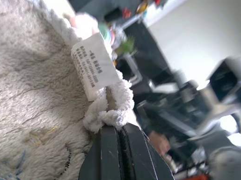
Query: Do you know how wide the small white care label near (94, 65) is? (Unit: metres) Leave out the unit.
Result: 0.021
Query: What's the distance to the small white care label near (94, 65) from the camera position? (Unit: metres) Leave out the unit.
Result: 0.102
